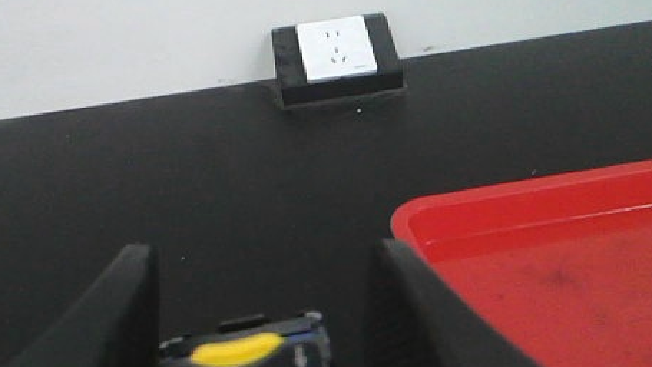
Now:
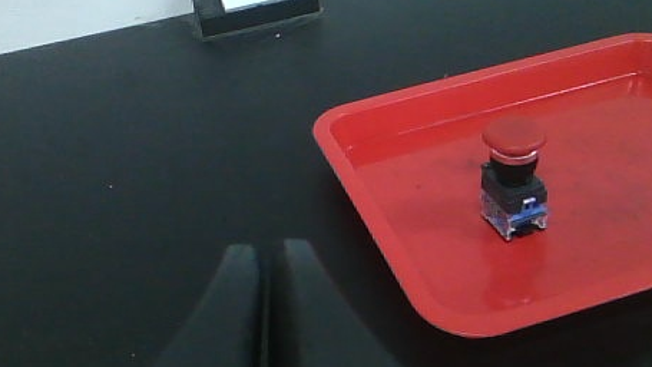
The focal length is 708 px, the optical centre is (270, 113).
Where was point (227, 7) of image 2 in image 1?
[309, 78]
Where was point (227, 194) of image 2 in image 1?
[297, 280]
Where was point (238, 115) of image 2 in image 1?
[314, 194]
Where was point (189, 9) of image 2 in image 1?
[272, 75]
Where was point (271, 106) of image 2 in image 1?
[348, 188]
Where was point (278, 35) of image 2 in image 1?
[359, 110]
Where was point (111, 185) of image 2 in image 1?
[182, 257]
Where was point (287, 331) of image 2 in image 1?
on the gripper
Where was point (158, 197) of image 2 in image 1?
[228, 275]
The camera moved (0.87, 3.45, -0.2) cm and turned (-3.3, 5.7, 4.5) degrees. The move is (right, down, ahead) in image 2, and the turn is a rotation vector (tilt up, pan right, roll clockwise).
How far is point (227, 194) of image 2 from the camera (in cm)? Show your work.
In image 1: (297, 280)
Lens distortion: small
Corrected for the turn = (297, 280) rotated by (3.3, -5.7, -4.5) degrees = (238, 238)
Disparity in y = 238 - 194 = 44 px
Pixels from centre = 238 - 113 = 125 px
Depth = (focal length * move down - pixels from centre * move ahead) / disparity = (708 * 3.45 - 125 * (-0.2)) / 44 = (2442.6 - (-25)) / 44 = 2467.6 / 44 = 56.1 cm
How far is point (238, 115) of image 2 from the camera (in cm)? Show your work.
In image 1: (314, 194)
Lens distortion: small
Corrected for the turn = (314, 194) rotated by (3.3, -5.7, -4.5) degrees = (248, 152)
Disparity in y = 152 - 115 = 37 px
Pixels from centre = 152 - 113 = 39 px
Depth = (focal length * move down - pixels from centre * move ahead) / disparity = (708 * 3.45 - 39 * (-0.2)) / 37 = (2442.6 - (-7.8)) / 37 = 2450.4 / 37 = 66.2 cm
